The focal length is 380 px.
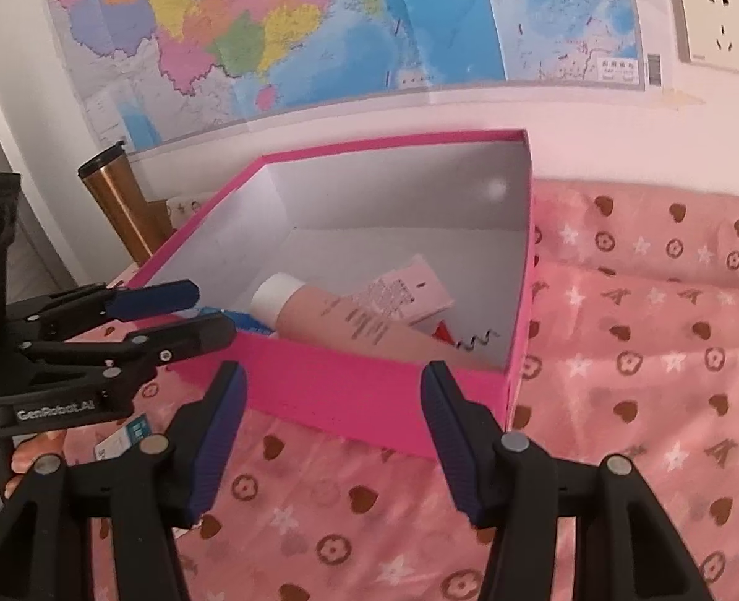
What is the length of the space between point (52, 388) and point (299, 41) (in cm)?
38.3

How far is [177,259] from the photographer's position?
314mm

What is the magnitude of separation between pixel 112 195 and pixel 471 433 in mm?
566

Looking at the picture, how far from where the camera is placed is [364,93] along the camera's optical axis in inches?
13.67

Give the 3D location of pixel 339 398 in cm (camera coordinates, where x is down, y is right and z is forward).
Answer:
(5.3, -1.6, 20.2)

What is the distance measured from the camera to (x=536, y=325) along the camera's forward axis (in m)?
0.274

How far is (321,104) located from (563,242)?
29.0 centimetres

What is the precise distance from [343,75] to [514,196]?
0.687 ft

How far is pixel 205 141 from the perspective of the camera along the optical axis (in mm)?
482

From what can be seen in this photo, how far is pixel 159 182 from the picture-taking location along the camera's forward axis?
59.7 cm

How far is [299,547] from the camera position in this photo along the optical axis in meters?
0.193

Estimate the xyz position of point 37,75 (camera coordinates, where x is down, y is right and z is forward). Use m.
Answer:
(-0.562, -0.833, 0.554)

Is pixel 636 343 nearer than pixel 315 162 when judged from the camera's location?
Yes

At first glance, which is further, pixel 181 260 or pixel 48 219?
pixel 48 219

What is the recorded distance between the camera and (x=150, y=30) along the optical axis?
0.369 m

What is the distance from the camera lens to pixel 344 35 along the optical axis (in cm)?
30.6

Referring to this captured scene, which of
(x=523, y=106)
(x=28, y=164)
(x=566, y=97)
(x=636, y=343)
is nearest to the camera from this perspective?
(x=636, y=343)

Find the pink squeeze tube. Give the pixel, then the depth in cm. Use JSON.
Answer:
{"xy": [347, 319], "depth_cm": 22.4}
